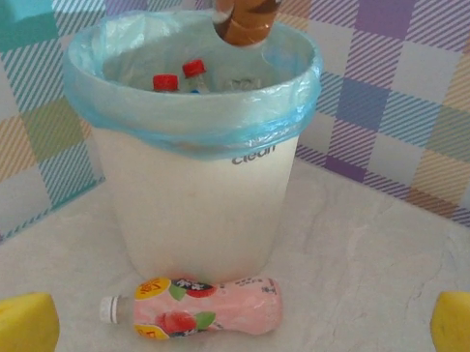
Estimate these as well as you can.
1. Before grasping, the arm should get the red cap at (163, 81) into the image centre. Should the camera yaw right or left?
left
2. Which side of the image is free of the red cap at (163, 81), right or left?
right
